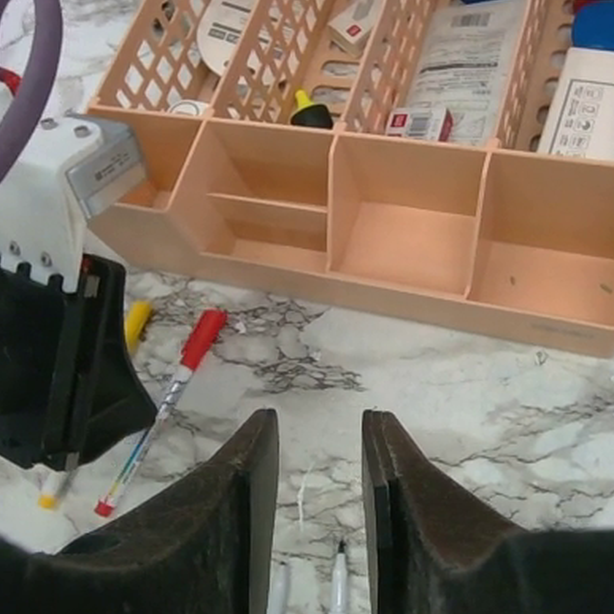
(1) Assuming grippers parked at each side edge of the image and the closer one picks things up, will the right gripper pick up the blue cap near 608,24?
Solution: yes
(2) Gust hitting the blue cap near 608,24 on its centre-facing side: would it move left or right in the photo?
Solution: right
